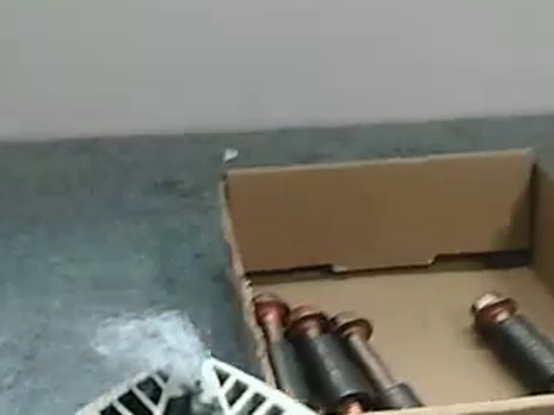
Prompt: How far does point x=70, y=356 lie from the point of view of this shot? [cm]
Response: 32.6 centimetres

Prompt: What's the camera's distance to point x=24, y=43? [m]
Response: 0.451 metres

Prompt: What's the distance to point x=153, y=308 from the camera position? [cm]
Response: 35.4 centimetres

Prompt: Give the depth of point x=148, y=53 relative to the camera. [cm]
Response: 46.6 centimetres

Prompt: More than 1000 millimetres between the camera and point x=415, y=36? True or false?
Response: False

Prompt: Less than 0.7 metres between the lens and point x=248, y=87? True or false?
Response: True

